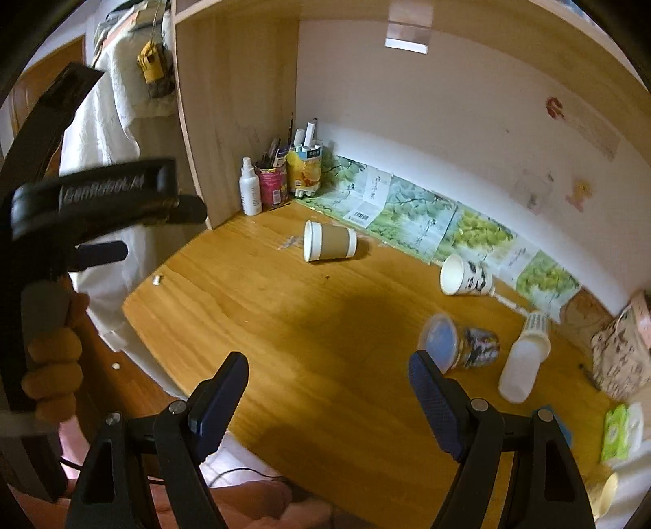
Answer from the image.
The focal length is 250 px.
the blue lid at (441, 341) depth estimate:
30.7 cm
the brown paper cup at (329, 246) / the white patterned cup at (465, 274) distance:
23.4 cm
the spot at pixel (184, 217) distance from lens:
11.6 cm
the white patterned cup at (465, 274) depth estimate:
37.7 cm
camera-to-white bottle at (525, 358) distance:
29.2 cm
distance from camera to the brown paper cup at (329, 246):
41.5 cm
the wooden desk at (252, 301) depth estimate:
39.1 cm
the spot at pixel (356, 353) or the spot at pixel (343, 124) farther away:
the spot at pixel (343, 124)
